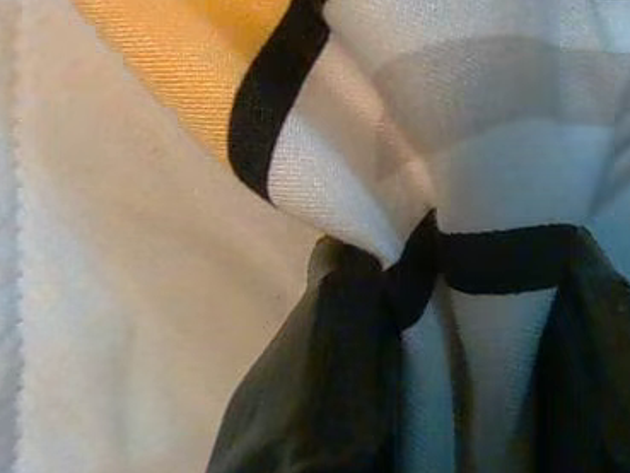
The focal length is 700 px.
Operator: Give me the depth of the spot at pixel (492, 402). In cm, please. Roughly is fine. Reply in plain English.
Robot: Depth: 8 cm.
Operator: How far off is the spot at pixel (171, 309) from whoever took this picture, in cm? Roughly is fine. Reply in plain English.
Robot: The depth is 11 cm.
Operator: Tell me how far it is between the spot at pixel (492, 402) and the spot at pixel (77, 397). In cm, please. Roughly is fine. Reply in plain English.
Robot: Looks like 7 cm.
Operator: If I'm looking through this camera, how far away is the spot at pixel (535, 395), in cm? Roughly is fine. Reply in plain English.
Robot: Roughly 7 cm.
Operator: Given the spot at pixel (542, 166) and the spot at pixel (57, 306), return the one closer to the camera. Reply in plain English.
Robot: The spot at pixel (542, 166), it seems.
Operator: what's the real distance the spot at pixel (542, 166) to the spot at pixel (180, 274)
In cm, please. Roughly is fine. Reply in plain English.
Robot: About 6 cm, straight-line.
